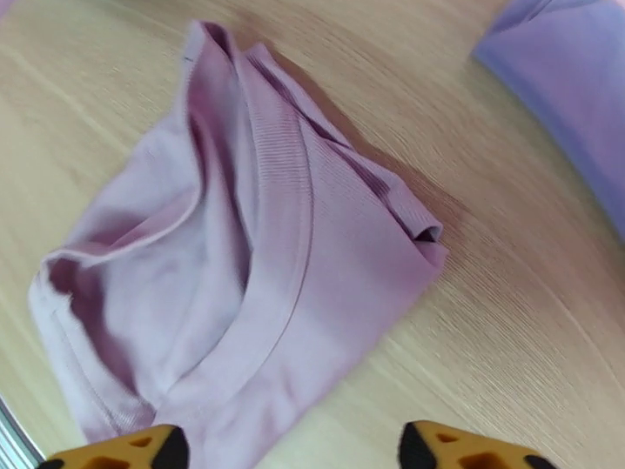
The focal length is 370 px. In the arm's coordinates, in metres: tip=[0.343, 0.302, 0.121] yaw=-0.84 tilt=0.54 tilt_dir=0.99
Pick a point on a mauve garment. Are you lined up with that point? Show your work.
Mauve garment: pixel (250, 268)
Going straight down, the gripper lands at: (321, 369)
Gap right in the picture ≈ -0.034 m
Gap up in the picture ≈ 0.051 m
Picture right, in the arm's axes = (cos(yaw), sin(yaw)) = (cos(-0.84), sin(-0.84)) = (0.667, -0.745)
Picture up, in the arm's axes = (-sin(yaw), cos(yaw)) = (0.745, 0.667)
Move = gap right * picture right + gap up * picture up = -0.034 * (0.667, -0.745) + 0.051 * (0.745, 0.667) = (0.015, 0.059) m
Target = tip + move = (0.343, 0.302) + (0.015, 0.059) = (0.358, 0.361) m
Distance to move = sqrt(0.015^2 + 0.059^2) = 0.061 m
Lined up (within 0.02 m)? 0.061 >= 0.02, so no
